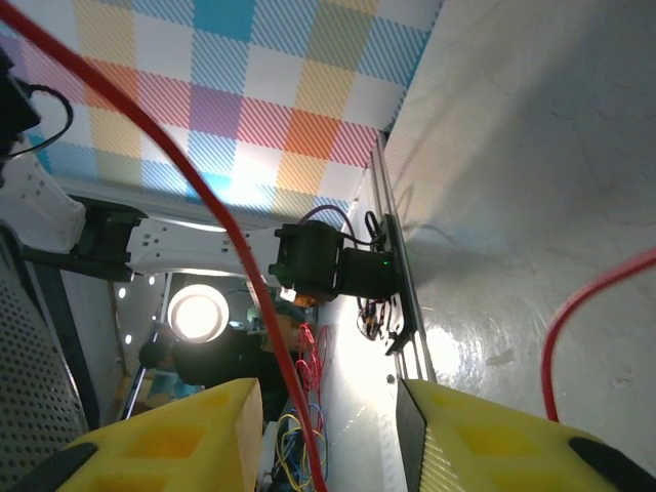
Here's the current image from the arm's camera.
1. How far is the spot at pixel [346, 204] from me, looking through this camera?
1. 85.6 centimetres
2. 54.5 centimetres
1. 85.6 centimetres
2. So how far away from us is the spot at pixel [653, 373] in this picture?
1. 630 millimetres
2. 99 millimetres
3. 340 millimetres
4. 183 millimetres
4. 183 millimetres
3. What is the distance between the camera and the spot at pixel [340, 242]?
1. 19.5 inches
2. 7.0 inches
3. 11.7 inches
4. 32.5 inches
1. 19.5 inches
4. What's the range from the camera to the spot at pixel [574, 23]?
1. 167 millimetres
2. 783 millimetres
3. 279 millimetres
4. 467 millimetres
3. 279 millimetres
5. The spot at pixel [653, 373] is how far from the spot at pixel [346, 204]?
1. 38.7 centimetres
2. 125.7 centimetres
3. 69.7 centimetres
3. 69.7 centimetres
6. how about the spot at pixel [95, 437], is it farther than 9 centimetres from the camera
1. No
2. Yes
1. No
